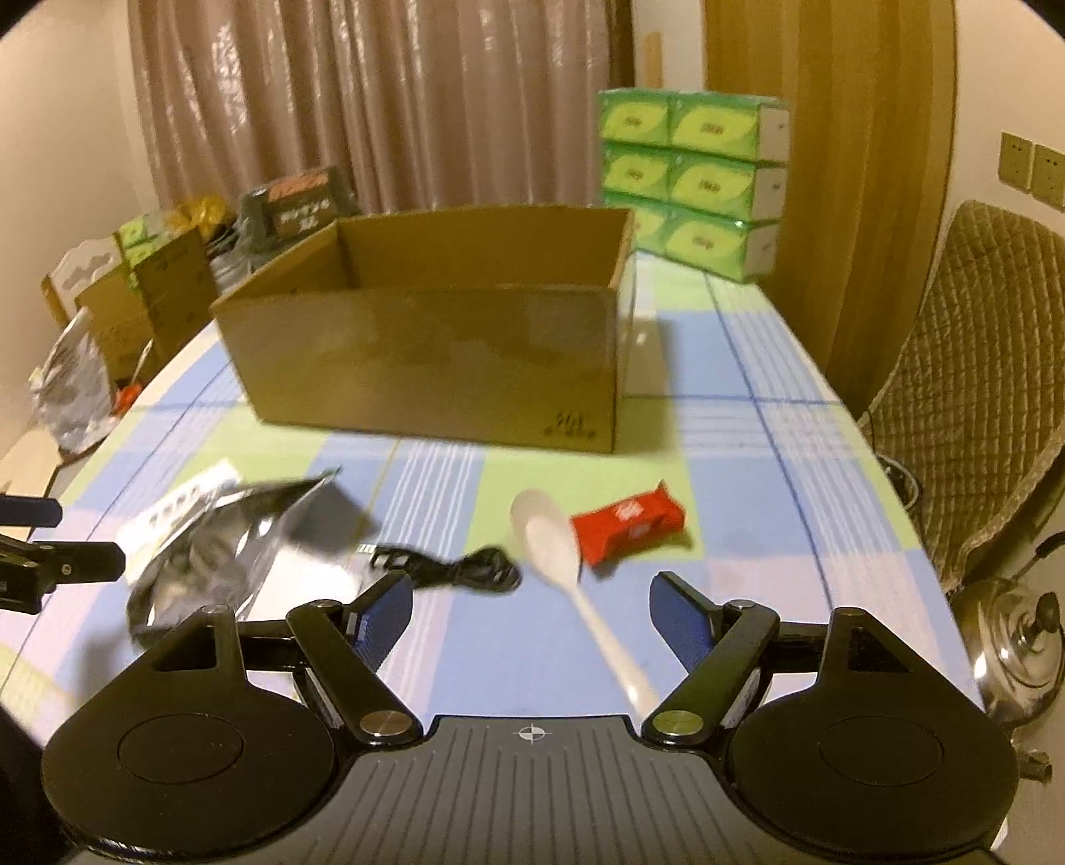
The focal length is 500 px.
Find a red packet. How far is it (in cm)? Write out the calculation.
Pixel: (623, 527)
Edge pixels: (579, 543), (679, 504)
Size in the image = sqrt((679 - 579)^2 + (543 - 504)^2) = 107 px
Physical size ≈ 6.3 cm
Distance from the camera = focal length * physical size / size in the image = 500 * 6.3 / 107 = 29.4 cm
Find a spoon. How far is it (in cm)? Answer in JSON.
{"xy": [541, 527], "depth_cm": 28.7}
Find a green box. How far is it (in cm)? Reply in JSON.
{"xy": [634, 115], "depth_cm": 54.8}
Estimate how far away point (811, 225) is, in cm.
67.1
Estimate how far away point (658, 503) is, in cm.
28.6
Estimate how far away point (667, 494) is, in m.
0.292
